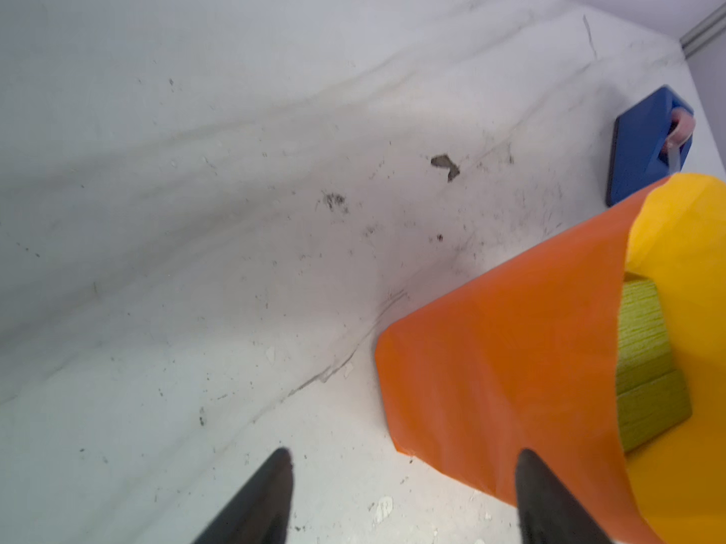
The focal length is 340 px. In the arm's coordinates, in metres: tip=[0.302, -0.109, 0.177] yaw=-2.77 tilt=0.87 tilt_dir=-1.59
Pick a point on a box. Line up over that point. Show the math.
Box: pixel (648, 376)
Spot straight below the gripper: (312, 426)
Gap right in the image ≈ 0.162 m
Gap up in the image ≈ 0.028 m
Image right, in the arm's axes = (cos(yaw), sin(yaw)) = (cos(-2.77), sin(-2.77)) = (-0.932, -0.363)
Image up, in the arm's axes = (-sin(yaw), cos(yaw)) = (0.363, -0.932)
Move = gap right × image right + gap up × image up = 0.162 × (-0.932, -0.363) + 0.028 × (0.363, -0.932) = (-0.141, -0.085) m
Goal = tip + move = (0.302, -0.109) + (-0.141, -0.085) = (0.161, -0.194) m
Distance to move = √((-0.141)² + (-0.085)²) = 0.165 m
Lined up before the move (within 0.02 m)? 0.165 ≥ 0.02, so no
